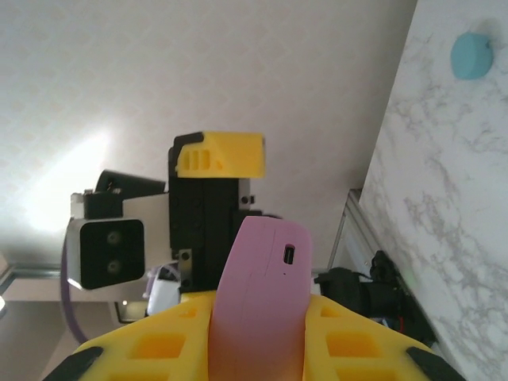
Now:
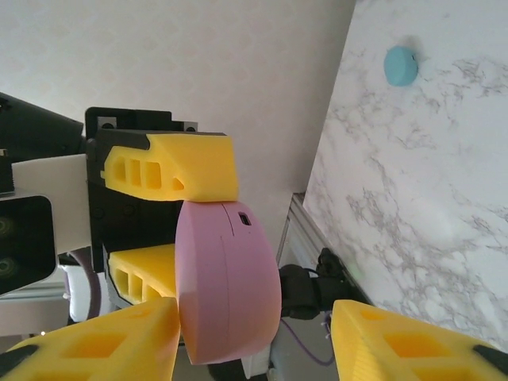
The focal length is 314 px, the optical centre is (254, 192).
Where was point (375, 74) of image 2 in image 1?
[442, 64]
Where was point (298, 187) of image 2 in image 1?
[355, 183]
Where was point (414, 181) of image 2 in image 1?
[481, 189]
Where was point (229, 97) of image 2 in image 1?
[282, 93]
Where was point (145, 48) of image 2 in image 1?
[199, 50]
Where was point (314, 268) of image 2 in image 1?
[367, 271]
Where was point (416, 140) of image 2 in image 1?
[485, 143]
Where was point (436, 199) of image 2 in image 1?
[507, 213]
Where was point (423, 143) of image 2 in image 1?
[494, 146]
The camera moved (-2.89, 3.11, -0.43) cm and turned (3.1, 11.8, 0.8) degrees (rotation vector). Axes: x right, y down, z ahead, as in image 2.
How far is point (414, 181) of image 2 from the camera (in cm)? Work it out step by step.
Match in image 1: (481, 189)
Lens distortion: small
Corrected for the turn = (481, 189) rotated by (-3.1, -11.8, -0.8) degrees = (394, 203)
Shift in y = 203 − 181 = 22 px
Pixels from centre = 203 − 192 = 11 px
Depth = (focal length × move down − pixels from centre × move ahead) ÷ shift = (314 × 3.11 − 11 × (-0.43)) ÷ 22 = (976.54 − (-4.73)) ÷ 22 = 981.27 ÷ 22 = 44.6 cm
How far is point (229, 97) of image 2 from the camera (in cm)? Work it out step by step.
Match in image 1: (282, 93)
Lens distortion: small
Corrected for the turn = (282, 93) rotated by (-3.1, -11.8, -0.8) degrees = (216, 111)
Shift in y = 111 − 97 = 14 px
Pixels from centre = 111 − 192 = -81 px
Depth = (focal length × move down − pixels from centre × move ahead) ÷ shift = (314 × 3.11 − (-81) × (-0.43)) ÷ 14 = (976.54 − 34.83) ÷ 14 = 941.71 ÷ 14 = 67.3 cm
